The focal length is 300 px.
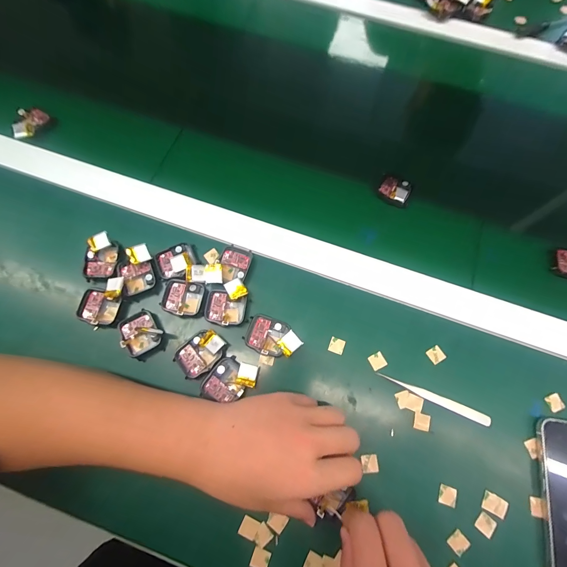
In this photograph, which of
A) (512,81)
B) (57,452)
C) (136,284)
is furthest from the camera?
(512,81)

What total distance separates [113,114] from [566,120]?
1.366 meters

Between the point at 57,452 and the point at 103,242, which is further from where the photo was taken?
the point at 103,242

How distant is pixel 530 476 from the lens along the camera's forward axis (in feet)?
0.930

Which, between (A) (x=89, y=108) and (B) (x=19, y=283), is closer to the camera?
(B) (x=19, y=283)

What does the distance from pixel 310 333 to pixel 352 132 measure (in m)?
0.878

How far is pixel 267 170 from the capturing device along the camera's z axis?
0.613 meters

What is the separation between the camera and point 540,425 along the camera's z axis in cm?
29.1

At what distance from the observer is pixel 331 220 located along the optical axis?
70.4 centimetres

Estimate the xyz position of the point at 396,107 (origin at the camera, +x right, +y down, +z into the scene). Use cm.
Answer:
(36.4, -56.6, 94.9)

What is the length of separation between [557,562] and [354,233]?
589 mm

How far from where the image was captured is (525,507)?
0.913 feet

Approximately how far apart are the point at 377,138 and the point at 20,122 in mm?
956

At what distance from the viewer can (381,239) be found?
0.714 meters

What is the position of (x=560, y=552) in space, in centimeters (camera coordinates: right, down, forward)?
(24.3, 23.6, 25.9)

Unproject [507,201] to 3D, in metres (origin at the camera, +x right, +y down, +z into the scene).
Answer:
(0.671, -0.246, 0.885)

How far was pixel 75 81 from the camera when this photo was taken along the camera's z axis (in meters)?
0.852

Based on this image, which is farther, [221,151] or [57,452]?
[221,151]

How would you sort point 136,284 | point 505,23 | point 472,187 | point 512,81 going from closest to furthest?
1. point 136,284
2. point 505,23
3. point 512,81
4. point 472,187

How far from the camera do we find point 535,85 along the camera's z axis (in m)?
0.766

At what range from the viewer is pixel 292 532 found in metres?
0.269

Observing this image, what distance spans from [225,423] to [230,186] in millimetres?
456

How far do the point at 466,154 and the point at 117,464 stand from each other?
1131 millimetres
